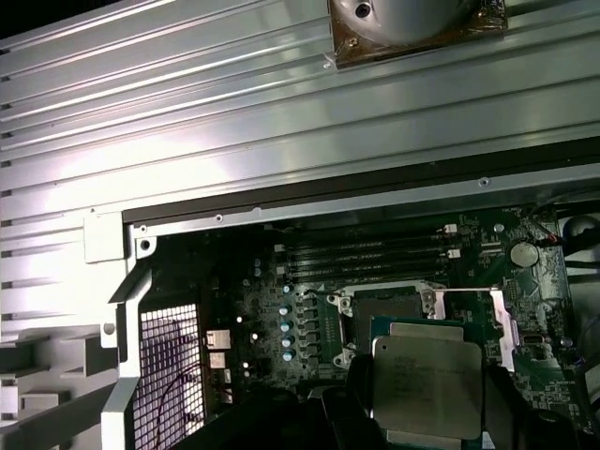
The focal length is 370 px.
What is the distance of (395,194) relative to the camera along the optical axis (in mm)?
184

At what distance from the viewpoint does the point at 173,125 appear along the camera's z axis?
41.9cm

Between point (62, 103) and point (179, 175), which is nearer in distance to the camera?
point (179, 175)

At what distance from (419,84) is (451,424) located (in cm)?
28.7

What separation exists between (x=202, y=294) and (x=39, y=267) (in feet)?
0.894

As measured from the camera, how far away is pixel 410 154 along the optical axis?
335 millimetres

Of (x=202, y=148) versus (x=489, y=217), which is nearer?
(x=489, y=217)

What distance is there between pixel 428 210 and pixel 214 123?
0.244 metres

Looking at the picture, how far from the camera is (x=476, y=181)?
176mm

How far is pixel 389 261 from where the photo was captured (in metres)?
0.325

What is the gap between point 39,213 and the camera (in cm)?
47.3

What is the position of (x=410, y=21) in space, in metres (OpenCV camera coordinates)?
(0.098, -0.185, 0.322)

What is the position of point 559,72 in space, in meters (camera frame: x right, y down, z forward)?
(0.215, -0.131, 0.302)

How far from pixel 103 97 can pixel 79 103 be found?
40 millimetres

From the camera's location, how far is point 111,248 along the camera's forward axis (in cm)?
22.9

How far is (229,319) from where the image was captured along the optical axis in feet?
1.174

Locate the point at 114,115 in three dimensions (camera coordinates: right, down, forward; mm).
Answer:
(-223, -141, 448)

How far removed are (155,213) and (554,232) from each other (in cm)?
29.5

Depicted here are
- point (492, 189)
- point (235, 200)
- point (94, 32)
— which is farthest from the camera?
point (94, 32)

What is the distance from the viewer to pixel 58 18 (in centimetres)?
49.7

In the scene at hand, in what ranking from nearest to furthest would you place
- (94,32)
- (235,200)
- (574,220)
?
(235,200)
(574,220)
(94,32)

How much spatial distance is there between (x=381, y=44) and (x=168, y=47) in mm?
248

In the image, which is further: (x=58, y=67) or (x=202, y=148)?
(x=58, y=67)
